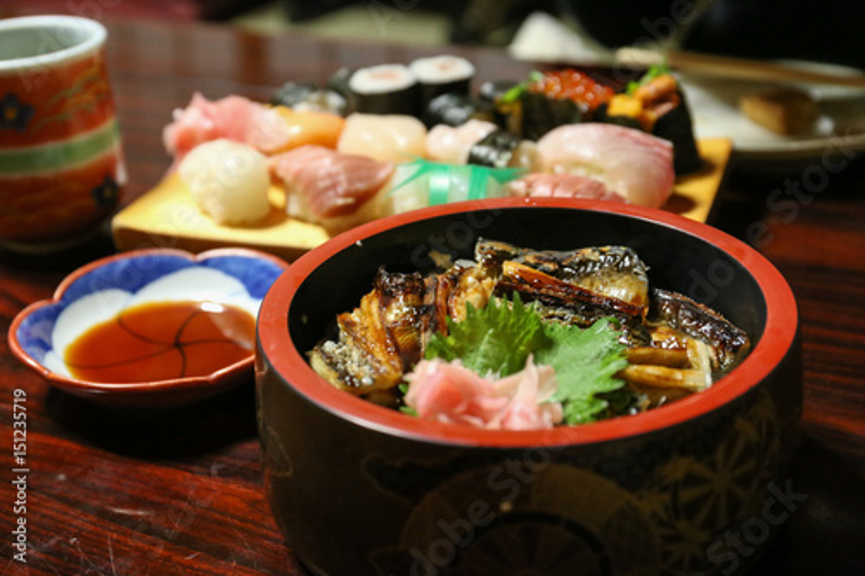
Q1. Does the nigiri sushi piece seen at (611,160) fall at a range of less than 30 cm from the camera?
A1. No

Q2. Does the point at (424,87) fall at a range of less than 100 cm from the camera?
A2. Yes

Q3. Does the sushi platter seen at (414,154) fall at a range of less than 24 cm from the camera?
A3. No

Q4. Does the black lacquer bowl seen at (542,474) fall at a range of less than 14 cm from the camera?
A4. No

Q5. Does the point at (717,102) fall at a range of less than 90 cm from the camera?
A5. Yes

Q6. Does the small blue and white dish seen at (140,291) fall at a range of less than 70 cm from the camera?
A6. Yes

